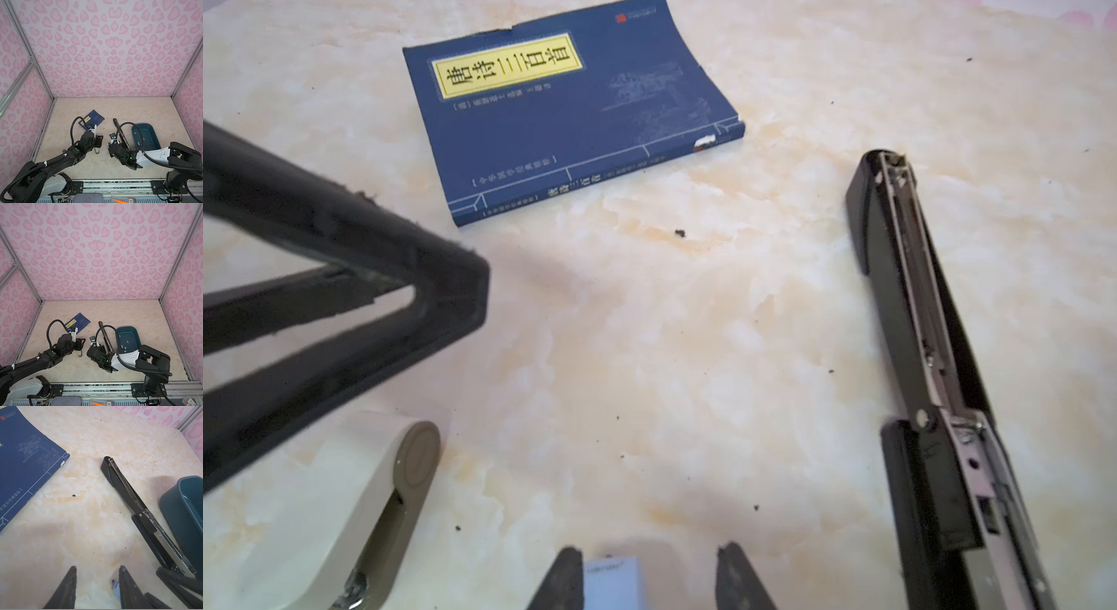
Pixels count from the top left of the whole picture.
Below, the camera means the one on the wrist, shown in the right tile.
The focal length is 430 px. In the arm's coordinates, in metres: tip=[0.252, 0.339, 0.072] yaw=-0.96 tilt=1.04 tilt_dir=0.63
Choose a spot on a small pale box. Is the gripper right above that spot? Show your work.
Small pale box: pixel (615, 603)
Where the gripper would land: (645, 584)
Error right in the picture ≈ -0.009 m
Error up in the picture ≈ -0.005 m
Picture right, in the arm's axes = (cos(yaw), sin(yaw)) = (cos(-0.96), sin(-0.96)) = (0.574, -0.819)
Picture up, in the arm's axes = (-sin(yaw), cos(yaw)) = (0.819, 0.574)
Move = error right * picture right + error up * picture up = -0.009 * (0.574, -0.819) + (-0.005) * (0.819, 0.574) = (-0.009, 0.005) m
Target = tip + move = (0.252, 0.339) + (-0.009, 0.005) = (0.243, 0.344) m
Distance to move = sqrt((-0.009)^2 + 0.005^2) = 0.010 m
Lined up (within 0.02 m)? 0.010 < 0.02, so yes
